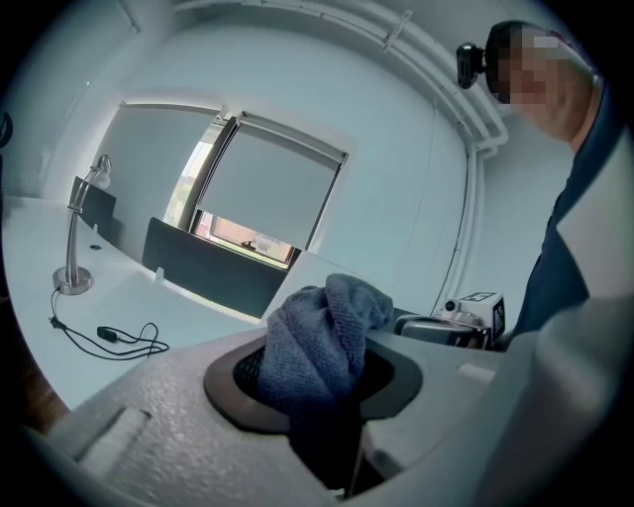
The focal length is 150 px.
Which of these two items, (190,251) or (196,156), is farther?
(196,156)

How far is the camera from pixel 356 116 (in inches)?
26.33

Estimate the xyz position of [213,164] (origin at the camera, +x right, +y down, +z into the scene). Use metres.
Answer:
(-0.611, -0.521, 0.711)

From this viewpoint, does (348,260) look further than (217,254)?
Yes

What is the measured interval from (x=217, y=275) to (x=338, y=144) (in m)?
0.95

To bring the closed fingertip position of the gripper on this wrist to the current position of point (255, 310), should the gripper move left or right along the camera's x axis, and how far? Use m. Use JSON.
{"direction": "left", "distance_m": 0.279}

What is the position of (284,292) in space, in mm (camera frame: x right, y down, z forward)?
(-40, 51, 182)

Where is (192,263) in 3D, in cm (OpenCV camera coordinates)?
(-53.0, 5.0, 53.4)

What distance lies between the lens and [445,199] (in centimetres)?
86.5

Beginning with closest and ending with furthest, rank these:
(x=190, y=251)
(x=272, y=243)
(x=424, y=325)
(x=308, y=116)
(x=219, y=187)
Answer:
(x=424, y=325) → (x=190, y=251) → (x=308, y=116) → (x=219, y=187) → (x=272, y=243)

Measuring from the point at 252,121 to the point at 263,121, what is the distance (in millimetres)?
69

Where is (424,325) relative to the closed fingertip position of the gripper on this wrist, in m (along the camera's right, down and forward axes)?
(0.117, 0.031, 0.031)

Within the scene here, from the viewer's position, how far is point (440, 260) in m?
0.90

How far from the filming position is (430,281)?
88.8cm

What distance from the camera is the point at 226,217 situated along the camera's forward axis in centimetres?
77.1

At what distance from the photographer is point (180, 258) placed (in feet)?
1.70

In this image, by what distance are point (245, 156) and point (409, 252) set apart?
113.5 cm

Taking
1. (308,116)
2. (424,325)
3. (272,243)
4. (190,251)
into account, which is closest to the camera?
(424,325)

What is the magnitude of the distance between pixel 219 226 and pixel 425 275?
157.2 centimetres

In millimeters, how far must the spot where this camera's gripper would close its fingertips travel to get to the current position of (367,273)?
703

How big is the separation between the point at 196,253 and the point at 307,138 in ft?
2.87

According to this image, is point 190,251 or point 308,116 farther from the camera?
point 308,116

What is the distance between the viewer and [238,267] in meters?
0.58

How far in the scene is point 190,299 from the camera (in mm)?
515

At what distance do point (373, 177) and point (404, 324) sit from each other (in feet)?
2.53

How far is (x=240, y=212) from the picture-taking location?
78.4 centimetres

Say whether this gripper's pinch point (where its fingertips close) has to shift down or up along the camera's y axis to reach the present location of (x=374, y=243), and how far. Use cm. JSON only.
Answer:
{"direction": "up", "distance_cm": 10.1}
